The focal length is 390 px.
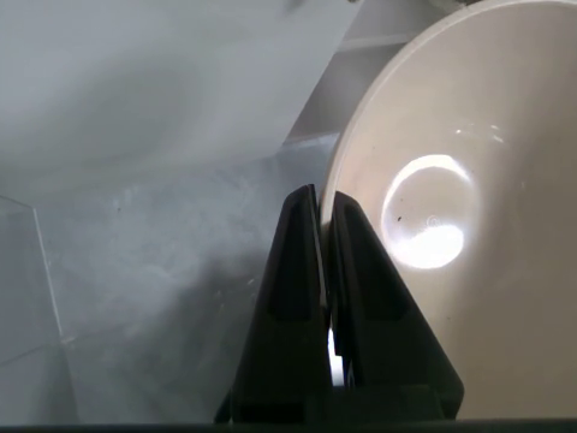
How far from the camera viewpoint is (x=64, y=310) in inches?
26.85

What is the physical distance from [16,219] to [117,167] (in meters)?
0.23

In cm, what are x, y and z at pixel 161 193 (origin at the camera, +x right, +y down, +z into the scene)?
(-23.7, -4.4, 74.4)

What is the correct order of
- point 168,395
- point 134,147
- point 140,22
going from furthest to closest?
1. point 168,395
2. point 134,147
3. point 140,22

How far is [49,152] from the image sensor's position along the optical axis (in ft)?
1.37

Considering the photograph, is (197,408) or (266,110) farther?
(197,408)

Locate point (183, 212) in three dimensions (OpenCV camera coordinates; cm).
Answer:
(-19.8, -0.8, 75.0)

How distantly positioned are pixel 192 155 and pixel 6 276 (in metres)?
0.31

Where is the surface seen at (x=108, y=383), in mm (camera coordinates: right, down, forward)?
(-317, 294, 692)

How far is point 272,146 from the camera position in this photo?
64.4 centimetres

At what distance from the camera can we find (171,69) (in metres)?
0.32

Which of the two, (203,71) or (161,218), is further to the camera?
(161,218)

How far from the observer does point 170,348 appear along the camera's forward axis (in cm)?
72.3

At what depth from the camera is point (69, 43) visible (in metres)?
0.25

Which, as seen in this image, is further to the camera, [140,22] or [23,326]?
[23,326]

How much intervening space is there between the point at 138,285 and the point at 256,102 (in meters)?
0.44

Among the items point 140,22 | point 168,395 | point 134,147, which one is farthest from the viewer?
point 168,395

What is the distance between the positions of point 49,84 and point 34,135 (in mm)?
98

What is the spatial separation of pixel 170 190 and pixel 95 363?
33.4 cm

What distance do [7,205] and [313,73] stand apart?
0.47m

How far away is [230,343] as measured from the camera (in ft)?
2.47

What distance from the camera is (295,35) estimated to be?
0.32 meters

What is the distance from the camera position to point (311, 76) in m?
0.41
